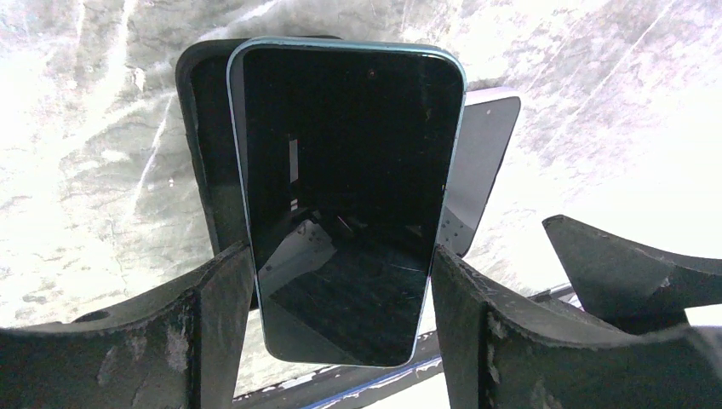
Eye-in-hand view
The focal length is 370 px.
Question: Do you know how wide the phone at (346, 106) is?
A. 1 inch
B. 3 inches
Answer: B

